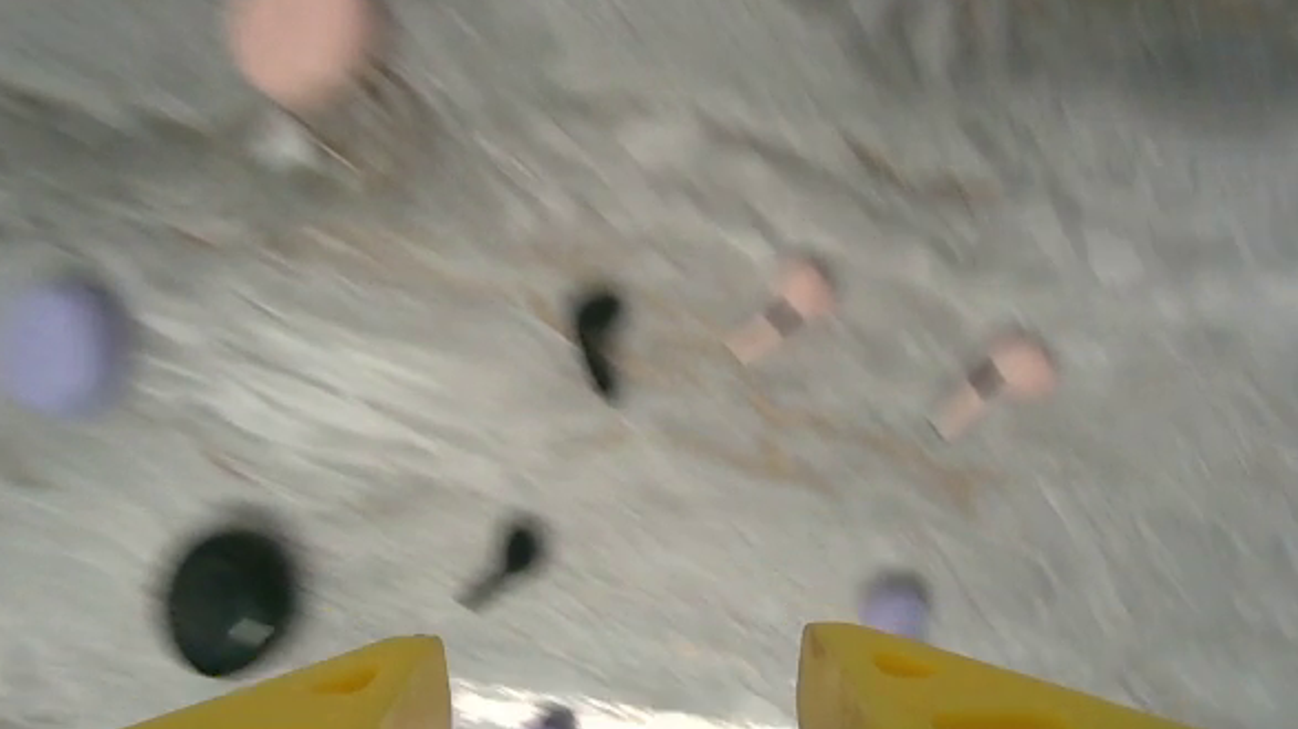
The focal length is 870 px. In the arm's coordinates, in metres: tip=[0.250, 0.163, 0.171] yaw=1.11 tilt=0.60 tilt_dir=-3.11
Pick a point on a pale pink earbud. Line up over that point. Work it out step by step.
Pale pink earbud: pixel (1020, 365)
Where the gripper would land: (795, 500)
Offset right in the image ≈ 0.060 m
Offset up in the image ≈ 0.037 m
Image right, in the arm's axes = (cos(yaw), sin(yaw)) = (cos(1.11), sin(1.11)) = (0.445, 0.896)
Image up, in the arm's axes = (-sin(yaw), cos(yaw)) = (-0.896, 0.445)
Move = offset right × image right + offset up × image up = 0.060 × (0.445, 0.896) + 0.037 × (-0.896, 0.445) = (-0.006, 0.070) m
Target = tip + move = (0.250, 0.163) + (-0.006, 0.070) = (0.244, 0.233) m
Length of the move = √((-0.006)² + 0.070²) = 0.070 m
Lined up to begin with (within 0.02 m)? 0.070 ≥ 0.02, so no
